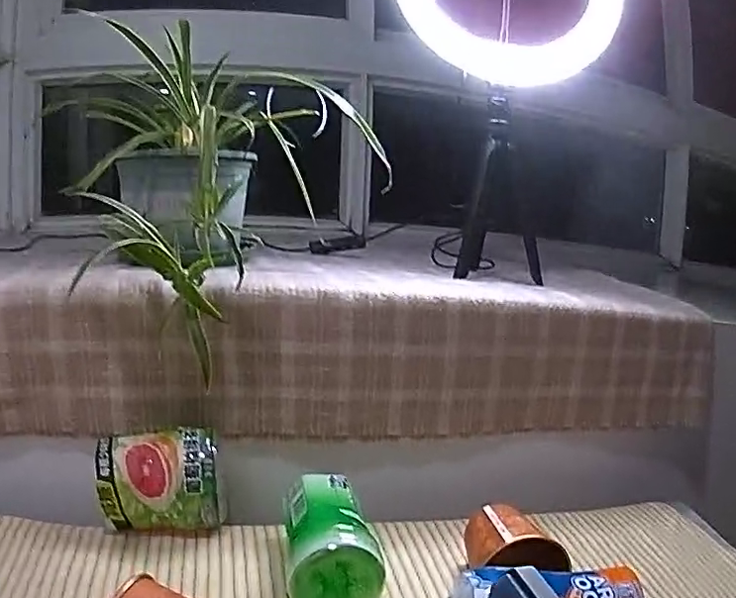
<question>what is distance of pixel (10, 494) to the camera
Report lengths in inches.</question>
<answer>Around 17.9 in.</answer>
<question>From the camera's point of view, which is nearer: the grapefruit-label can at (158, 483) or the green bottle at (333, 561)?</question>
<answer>The green bottle.</answer>
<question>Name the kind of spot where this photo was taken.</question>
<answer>Indoors, beside a window</answer>
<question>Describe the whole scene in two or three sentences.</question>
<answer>A spider plant in a pale green pot and a lit ring light on a black tripod stand on a cloth-covered ledge by dark windows. Below them, a container with a grapefruit picture, a green bottle, orange cup-like objects and a blue and orange can lie on a ribbed, cream-coloured surface.</answer>
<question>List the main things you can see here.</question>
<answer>There is a potted plant, a ring light on a tripod, a plaid cloth, a container with a grapefruit picture, a green bottle, orange cup-like objects and a blue and orange can.</answer>
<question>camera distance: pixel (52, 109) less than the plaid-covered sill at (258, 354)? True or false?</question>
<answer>False.</answer>
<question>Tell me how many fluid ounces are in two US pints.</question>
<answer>Two US pints equal 32 US fluid ounces.</answer>
